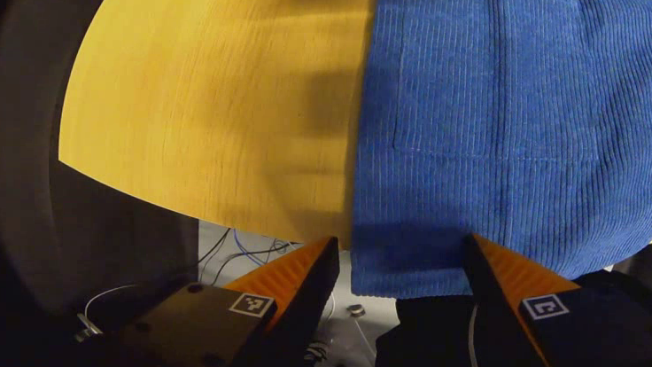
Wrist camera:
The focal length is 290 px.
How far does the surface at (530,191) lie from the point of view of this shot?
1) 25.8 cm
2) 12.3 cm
2

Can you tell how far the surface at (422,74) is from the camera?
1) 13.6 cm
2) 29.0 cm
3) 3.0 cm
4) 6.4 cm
1

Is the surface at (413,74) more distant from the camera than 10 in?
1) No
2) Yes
1

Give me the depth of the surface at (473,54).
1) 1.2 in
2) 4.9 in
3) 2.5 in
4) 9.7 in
2

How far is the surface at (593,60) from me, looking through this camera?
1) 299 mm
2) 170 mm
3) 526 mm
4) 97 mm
4

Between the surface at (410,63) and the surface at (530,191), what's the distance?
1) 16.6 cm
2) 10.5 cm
2

